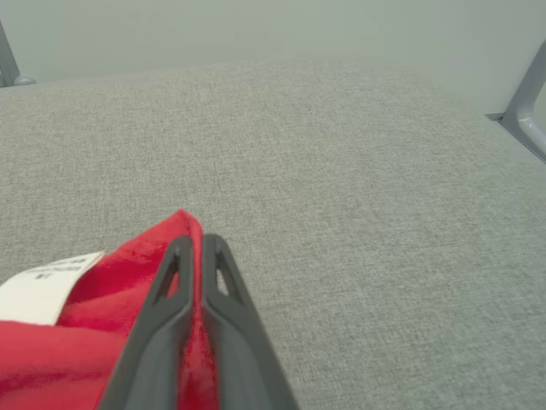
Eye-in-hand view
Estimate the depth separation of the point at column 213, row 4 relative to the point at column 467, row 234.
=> approximately 34.5 centimeters
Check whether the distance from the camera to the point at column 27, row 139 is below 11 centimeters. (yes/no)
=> no
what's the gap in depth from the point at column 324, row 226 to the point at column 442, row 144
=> approximately 7.8 centimeters
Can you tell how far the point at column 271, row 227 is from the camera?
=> approximately 20.5 centimeters
